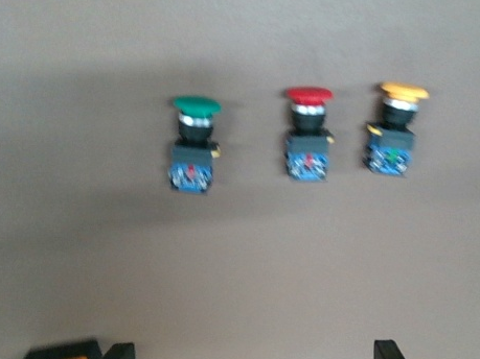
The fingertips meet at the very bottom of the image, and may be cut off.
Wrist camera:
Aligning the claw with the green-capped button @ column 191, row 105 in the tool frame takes 6 centimetres left and 12 centimetres up.
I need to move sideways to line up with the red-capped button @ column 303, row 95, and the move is 3 centimetres right.
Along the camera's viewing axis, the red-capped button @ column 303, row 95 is 33 centimetres out.
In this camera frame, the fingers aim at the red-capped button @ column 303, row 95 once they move up.
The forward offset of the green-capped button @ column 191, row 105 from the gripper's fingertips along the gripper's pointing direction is 17 centimetres.
